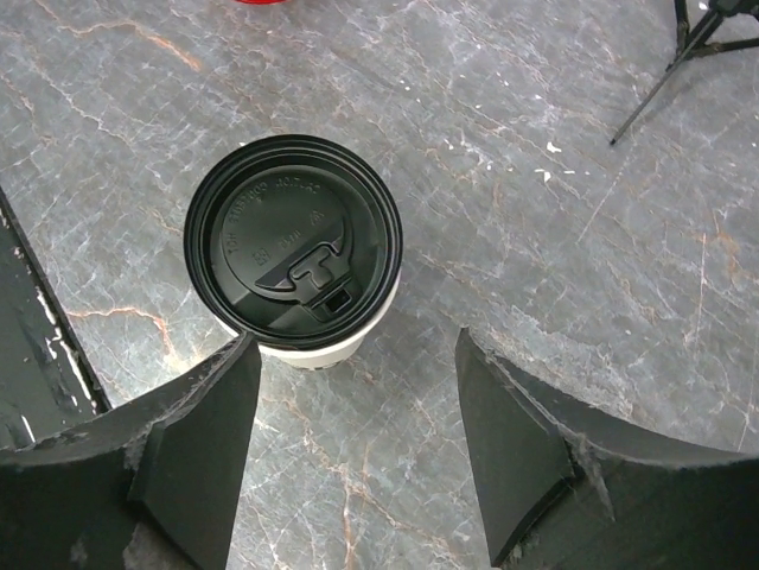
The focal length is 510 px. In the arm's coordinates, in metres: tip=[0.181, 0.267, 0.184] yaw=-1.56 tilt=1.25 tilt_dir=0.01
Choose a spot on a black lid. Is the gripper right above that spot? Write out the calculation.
Black lid: at (293, 236)
Spot straight below the gripper: (354, 415)
Offset right in the image ≈ -0.027 m
Offset up in the image ≈ 0.060 m
Image right, in the arm's axes = (cos(yaw), sin(yaw)) = (cos(-1.56), sin(-1.56)) = (0.011, -1.000)
Image up, in the arm's axes = (-sin(yaw), cos(yaw)) = (1.000, 0.011)
Move = offset right * image right + offset up * image up = -0.027 * (0.011, -1.000) + 0.060 * (1.000, 0.011) = (0.060, 0.028) m
Target = tip + move = (0.181, 0.267) + (0.060, 0.028) = (0.241, 0.295) m
Distance to move = sqrt(0.060^2 + 0.028^2) = 0.066 m
Lined up (within 0.02 m)? 0.066 >= 0.02, so no
